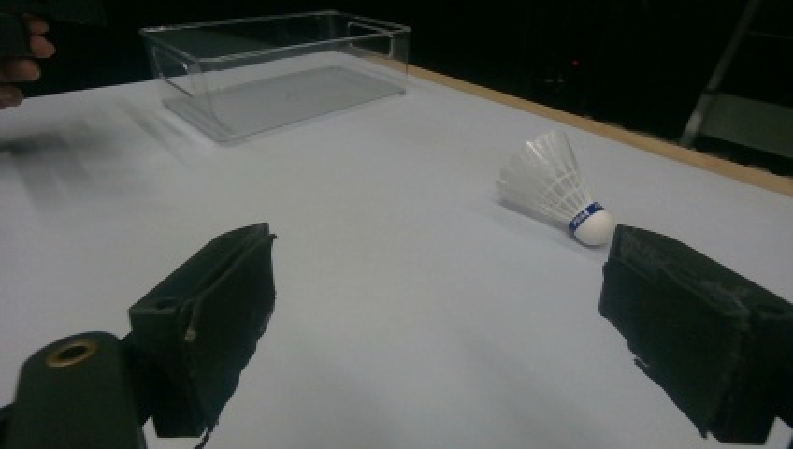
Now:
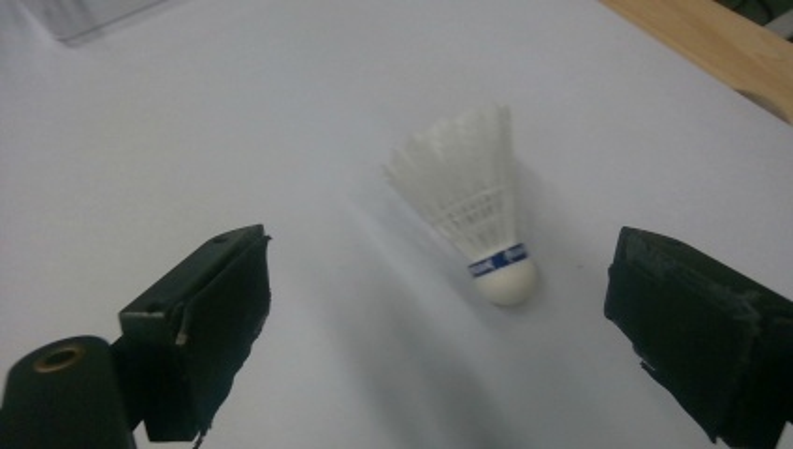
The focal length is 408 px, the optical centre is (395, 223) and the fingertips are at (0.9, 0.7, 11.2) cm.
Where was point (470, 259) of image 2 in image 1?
[567, 219]
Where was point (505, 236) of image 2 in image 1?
[586, 199]
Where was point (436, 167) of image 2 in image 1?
[531, 169]
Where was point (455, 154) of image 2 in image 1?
[541, 158]
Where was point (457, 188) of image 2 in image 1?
[547, 177]
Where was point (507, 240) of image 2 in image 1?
[587, 201]
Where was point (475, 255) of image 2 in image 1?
[570, 216]
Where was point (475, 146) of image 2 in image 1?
[552, 152]
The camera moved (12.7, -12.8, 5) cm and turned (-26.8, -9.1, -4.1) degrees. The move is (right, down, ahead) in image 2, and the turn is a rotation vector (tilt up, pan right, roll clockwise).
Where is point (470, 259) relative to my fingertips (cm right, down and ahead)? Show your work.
Match in image 1: (567, 219)
Lens distortion: small
Corrected for the turn = (567, 219) rotated by (26.8, 9.1, 4.1) degrees = (686, 20)
Disparity in y = 20 - 259 = -239 px
Pixels from centre = 20 - 223 = -203 px
Depth = (focal length * move down - pixels from centre * move ahead) / disparity = (408 * (-12.8) - (-203) * 5) / (-239) = (-5222.4 - (-1015)) / (-239) = -4207.4 / (-239) = 17.6 cm
Right of the camera = (x - centre x) * depth / focal length = (470 - 395) * 17.6 / 408 = 3.2 cm
Down from the camera = (y - centre y) * depth / focal length = (259 - 223) * 17.6 / 408 = 1.6 cm
Offset = (right, down, depth) - fingertips = (3.2, 1.6, 17.6) - (0.9, 0.7, 11.2) = (2.3, 0.9, 6.4) cm
Would the fingertips close on that exact spot? no
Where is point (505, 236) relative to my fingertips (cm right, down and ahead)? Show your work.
Match in image 1: (586, 199)
Lens distortion: small
Corrected for the turn = (586, 199) rotated by (26.8, 9.1, 4.1) degrees = (721, -7)
Disparity in y = -7 - 236 = -243 px
Pixels from centre = -7 - 223 = -230 px
Depth = (focal length * move down - pixels from centre * move ahead) / disparity = (408 * (-12.8) - (-230) * 5) / (-243) = (-5222.4 - (-1150)) / (-243) = -4072.4 / (-243) = 16.8 cm
Right of the camera = (x - centre x) * depth / focal length = (505 - 395) * 16.8 / 408 = 4.5 cm
Down from the camera = (y - centre y) * depth / focal length = (236 - 223) * 16.8 / 408 = 0.5 cm
Offset = (right, down, depth) - fingertips = (4.5, 0.5, 16.8) - (0.9, 0.7, 11.2) = (3.6, -0.2, 5.6) cm
Would the fingertips close on that exact spot? no
